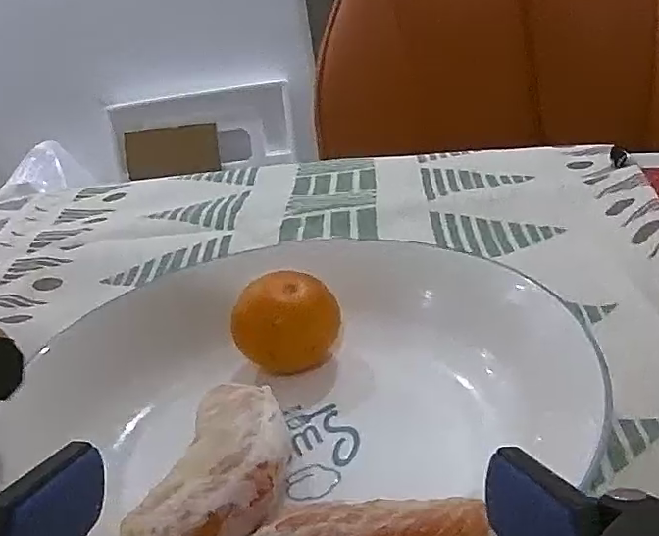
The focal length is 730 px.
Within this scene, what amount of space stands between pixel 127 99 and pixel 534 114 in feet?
4.190

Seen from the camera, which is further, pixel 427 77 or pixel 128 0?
pixel 128 0

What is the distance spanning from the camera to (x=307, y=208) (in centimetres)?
44.5

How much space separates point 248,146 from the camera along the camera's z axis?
176.9cm

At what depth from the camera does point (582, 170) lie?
1.512ft

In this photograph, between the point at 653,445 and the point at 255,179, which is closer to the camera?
the point at 653,445

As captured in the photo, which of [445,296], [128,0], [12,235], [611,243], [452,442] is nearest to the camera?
[452,442]

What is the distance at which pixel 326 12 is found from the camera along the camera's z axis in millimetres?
1627

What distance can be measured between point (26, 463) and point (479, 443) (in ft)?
0.497

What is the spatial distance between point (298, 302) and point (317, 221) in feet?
0.495

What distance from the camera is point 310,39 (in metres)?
1.663

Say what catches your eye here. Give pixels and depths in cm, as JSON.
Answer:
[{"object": "whole orange", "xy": [285, 320], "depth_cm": 28.0}, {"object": "white plate", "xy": [516, 307], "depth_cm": 26.4}, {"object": "patterned tablecloth", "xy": [349, 206], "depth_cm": 44.0}]

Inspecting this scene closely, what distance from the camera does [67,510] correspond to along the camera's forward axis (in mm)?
112

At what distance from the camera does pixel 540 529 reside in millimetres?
105

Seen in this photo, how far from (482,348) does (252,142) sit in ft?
5.092

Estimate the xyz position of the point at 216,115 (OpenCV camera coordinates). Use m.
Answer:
(-0.272, -0.371, 1.739)

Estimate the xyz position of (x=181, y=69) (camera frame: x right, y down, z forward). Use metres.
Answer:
(-0.357, -0.487, 1.724)

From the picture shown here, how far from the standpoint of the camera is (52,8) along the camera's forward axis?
5.510ft
